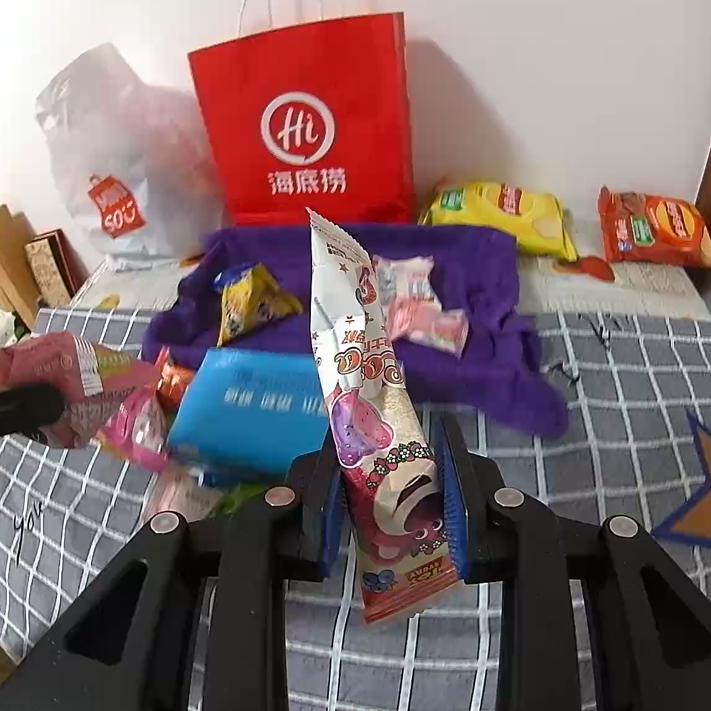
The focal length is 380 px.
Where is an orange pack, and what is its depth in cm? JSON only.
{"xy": [640, 225], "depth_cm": 40.9}
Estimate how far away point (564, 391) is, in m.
0.29
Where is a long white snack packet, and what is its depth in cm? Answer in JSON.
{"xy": [385, 458], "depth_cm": 9.2}
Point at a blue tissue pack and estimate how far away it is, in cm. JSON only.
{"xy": [251, 410], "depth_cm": 23.1}
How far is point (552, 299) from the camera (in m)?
0.38
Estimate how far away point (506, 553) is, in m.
0.07
